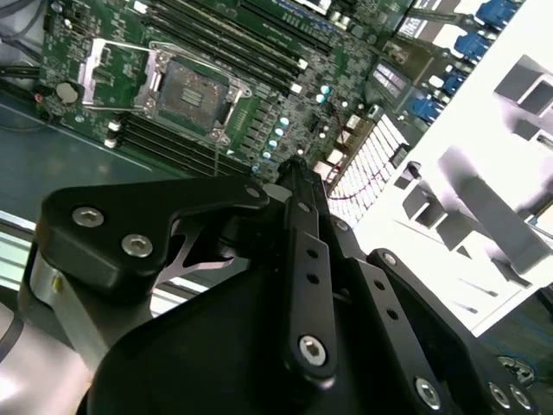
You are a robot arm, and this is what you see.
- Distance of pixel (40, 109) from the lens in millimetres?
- Estimated at 347 mm.
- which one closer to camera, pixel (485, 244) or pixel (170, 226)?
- I'd say pixel (170, 226).
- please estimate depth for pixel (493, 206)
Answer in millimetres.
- That's 351 mm.
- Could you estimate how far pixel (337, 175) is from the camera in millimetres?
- Its depth is about 346 mm.
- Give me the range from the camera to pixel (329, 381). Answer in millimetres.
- The camera is 60 mm from pixel (329, 381).
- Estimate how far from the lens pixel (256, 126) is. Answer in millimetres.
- Its depth is about 348 mm.
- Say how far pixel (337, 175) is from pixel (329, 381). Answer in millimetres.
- Estimated: 297 mm.
